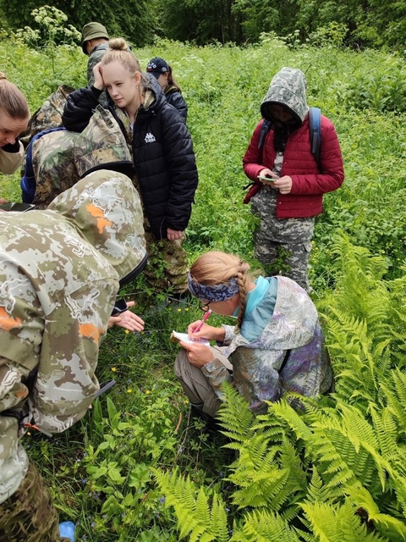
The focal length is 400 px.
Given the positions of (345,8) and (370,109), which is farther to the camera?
(345,8)

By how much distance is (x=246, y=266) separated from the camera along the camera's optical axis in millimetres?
2104

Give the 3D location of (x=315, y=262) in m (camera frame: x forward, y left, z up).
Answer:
(4.06, -1.12, 0.09)

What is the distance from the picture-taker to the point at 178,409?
8.61ft

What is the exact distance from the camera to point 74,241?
1373 mm

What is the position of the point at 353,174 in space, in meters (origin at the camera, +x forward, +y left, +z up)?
(5.09, -1.89, 1.22)

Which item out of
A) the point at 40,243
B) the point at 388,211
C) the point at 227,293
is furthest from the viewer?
the point at 388,211

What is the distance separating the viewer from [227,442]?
247 cm

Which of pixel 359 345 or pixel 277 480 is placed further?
pixel 359 345

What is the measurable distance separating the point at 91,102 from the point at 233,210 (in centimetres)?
217

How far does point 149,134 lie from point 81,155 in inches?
22.2

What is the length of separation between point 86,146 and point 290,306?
169 centimetres

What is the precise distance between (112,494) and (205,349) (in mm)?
880

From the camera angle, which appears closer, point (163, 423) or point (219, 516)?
point (219, 516)

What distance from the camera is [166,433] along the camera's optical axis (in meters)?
2.40

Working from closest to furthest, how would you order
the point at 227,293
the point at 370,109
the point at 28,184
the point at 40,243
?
the point at 40,243 → the point at 227,293 → the point at 28,184 → the point at 370,109

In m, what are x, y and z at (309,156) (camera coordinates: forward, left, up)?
(3.06, -0.80, 0.87)

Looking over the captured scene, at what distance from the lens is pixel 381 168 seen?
5.15m

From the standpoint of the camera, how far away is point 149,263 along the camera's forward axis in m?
3.43

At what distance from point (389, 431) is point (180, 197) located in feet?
6.98

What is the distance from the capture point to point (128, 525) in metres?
1.97

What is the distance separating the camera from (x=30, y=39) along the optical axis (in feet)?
32.9

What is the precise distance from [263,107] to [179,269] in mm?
1466
